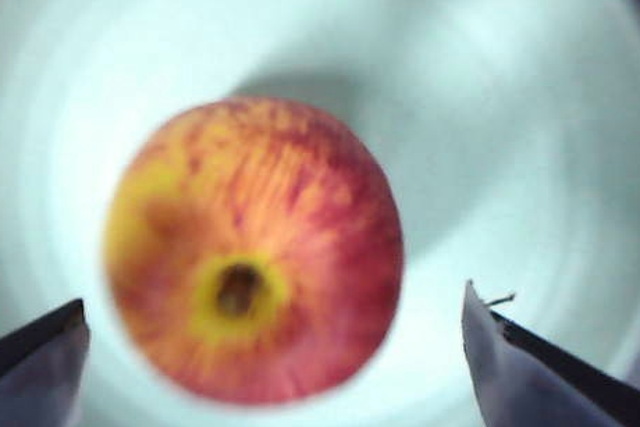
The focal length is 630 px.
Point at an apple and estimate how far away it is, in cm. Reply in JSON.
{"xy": [252, 242], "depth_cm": 12.0}
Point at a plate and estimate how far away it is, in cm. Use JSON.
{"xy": [429, 2], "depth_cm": 16.9}
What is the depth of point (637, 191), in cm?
17.3
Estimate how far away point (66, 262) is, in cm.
18.7
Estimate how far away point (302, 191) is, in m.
0.118
